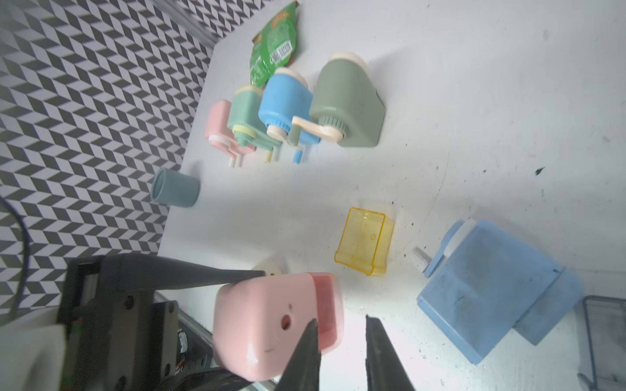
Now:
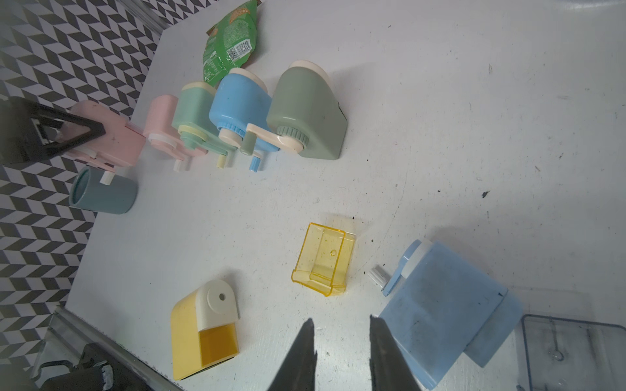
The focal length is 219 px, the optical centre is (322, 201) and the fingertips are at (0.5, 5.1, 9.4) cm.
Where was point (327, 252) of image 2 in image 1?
[368, 236]
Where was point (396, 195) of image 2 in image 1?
[438, 177]
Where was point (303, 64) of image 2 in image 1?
[342, 55]
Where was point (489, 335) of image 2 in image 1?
[543, 312]
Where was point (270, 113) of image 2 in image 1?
[313, 106]
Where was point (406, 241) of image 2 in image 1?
[449, 223]
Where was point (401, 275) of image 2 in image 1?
[443, 255]
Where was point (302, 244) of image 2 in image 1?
[343, 228]
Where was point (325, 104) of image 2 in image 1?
[363, 92]
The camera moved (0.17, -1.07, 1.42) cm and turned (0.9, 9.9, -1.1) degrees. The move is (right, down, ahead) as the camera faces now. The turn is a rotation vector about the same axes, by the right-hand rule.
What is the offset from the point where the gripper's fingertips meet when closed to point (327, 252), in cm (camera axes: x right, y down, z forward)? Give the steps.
In image 1: (368, 236)
Lens distortion: small, but non-square pixels can throw off triangulation
Depth ≈ 23.5 cm
Right of the camera ≈ 0.6 cm
Down from the camera ≈ 5.1 cm
From the fingertips = (right, down, depth) - fingertips = (0.6, 5.1, 23.5) - (0.5, 5.1, 9.4) = (0.1, 0.0, 14.1) cm
If I closed now, would that point be between the fingertips? no
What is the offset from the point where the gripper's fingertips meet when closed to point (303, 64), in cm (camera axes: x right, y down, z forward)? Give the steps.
In image 1: (342, 55)
Lens distortion: small
Corrected for the turn = (342, 55) rotated by (-0.9, -9.9, 1.1) degrees = (307, 60)
Shift in x = 307 - 303 = 4 px, too small to triangulate
Depth ≈ 21.6 cm
Right of the camera ≈ -1.9 cm
Down from the camera ≈ -12.7 cm
From the fingertips = (right, down, depth) - fingertips = (-1.9, -12.7, 21.6) - (0.5, 5.1, 9.4) = (-2.4, -17.8, 12.2) cm
If I closed now, would that point be between the fingertips? no
